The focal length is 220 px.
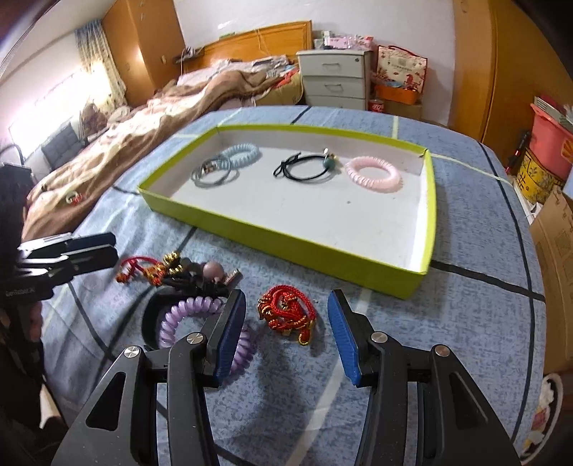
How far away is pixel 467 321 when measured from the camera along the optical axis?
0.101 meters

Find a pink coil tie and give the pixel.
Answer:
(374, 174)

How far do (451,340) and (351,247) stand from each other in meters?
0.097

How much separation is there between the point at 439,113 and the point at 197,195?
1.812m

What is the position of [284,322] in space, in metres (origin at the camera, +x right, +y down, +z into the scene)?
(0.000, 0.046, 0.119)

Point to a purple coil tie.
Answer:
(184,312)

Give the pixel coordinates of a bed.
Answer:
[143, 118]

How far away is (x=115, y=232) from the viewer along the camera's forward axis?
0.708 feet

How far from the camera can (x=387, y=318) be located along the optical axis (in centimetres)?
11.8

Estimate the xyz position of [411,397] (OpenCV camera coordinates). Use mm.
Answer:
(70, 87, 84)

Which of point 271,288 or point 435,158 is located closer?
point 271,288

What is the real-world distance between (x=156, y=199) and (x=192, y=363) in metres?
0.179

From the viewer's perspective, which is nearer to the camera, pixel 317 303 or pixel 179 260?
pixel 317 303

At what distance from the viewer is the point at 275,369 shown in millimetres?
110

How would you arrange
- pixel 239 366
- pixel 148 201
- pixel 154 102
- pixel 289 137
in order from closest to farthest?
pixel 239 366
pixel 148 201
pixel 289 137
pixel 154 102

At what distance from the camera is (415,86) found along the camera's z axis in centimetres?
100.2

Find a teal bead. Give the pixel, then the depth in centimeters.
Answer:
[329,163], 20.5 centimeters

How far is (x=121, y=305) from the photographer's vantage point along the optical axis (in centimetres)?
14.7

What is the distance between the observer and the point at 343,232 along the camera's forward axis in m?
0.163

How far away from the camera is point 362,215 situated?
0.170 metres

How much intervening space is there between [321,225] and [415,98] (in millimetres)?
1528

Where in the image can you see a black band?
[150, 319]

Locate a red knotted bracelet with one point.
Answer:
[286, 312]
